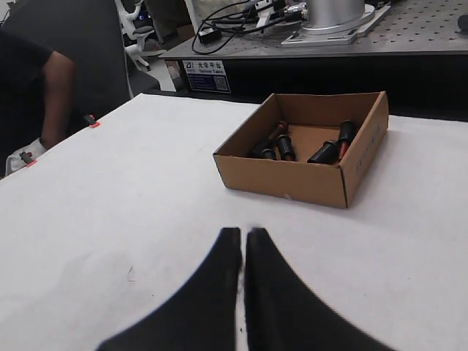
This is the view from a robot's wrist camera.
Do you know how wide the cardboard box at x=314, y=116 is?
[A] 4 inches [B] 7 inches
B
Work out how far the black sleeve is from the camera's viewpoint.
[A] 254 inches [B] 66 inches [C] 130 inches [D] 34 inches
D
How far is the cardboard box at x=314, y=116 from me, looking through this camera?
[A] 33 inches [B] 19 inches
B
